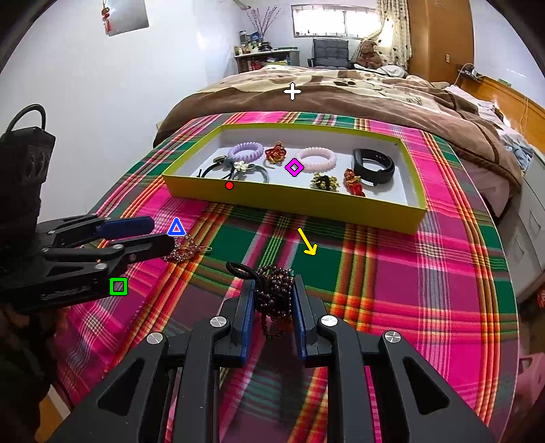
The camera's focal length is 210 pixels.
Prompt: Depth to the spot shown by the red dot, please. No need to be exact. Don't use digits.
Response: One hundred ninety-four millimetres.

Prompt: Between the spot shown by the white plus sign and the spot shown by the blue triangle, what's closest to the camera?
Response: The spot shown by the blue triangle.

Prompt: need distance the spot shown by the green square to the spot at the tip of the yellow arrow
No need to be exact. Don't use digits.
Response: One hundred eighty-eight millimetres.

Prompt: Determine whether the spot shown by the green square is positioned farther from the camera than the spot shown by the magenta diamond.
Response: No.

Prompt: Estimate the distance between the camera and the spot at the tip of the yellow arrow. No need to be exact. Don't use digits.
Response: One hundred sixty-eight millimetres.

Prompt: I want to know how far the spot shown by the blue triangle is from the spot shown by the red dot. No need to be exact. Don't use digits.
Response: Seventy-four millimetres.

